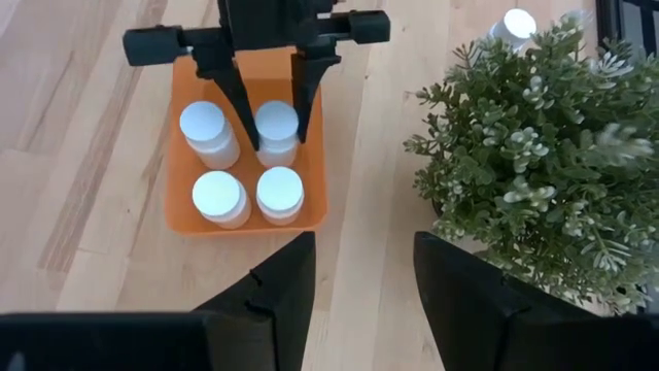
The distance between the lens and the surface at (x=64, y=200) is 12.1 inches.
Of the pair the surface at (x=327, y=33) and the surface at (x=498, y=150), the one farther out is the surface at (x=327, y=33).
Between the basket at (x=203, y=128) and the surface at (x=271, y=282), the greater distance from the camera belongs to the basket at (x=203, y=128).
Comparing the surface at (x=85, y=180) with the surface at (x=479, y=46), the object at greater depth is the surface at (x=85, y=180).
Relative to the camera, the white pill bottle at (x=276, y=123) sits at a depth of 10.6 inches.
